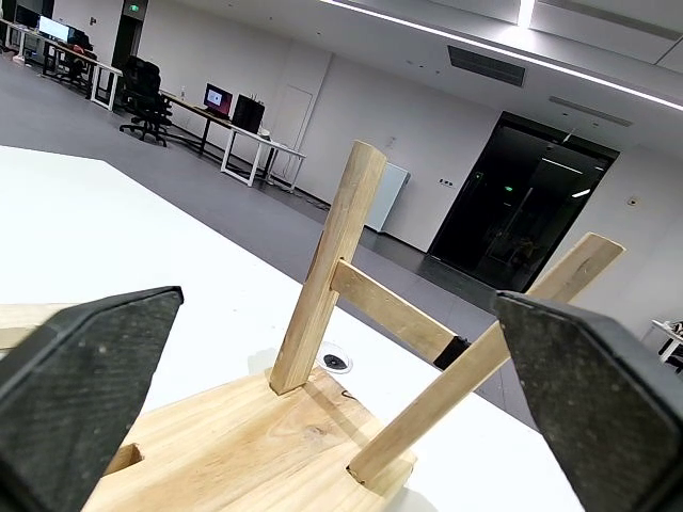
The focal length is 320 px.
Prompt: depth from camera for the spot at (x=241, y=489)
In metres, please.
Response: Looks like 0.189 m.

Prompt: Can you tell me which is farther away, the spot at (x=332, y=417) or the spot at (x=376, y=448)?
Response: The spot at (x=332, y=417) is more distant.

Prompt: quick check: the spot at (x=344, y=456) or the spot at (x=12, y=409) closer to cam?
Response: Pretty sure it's the spot at (x=12, y=409).

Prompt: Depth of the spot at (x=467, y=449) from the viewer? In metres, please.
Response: I'd say 0.339 m.

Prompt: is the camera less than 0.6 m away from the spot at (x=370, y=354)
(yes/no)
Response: Yes

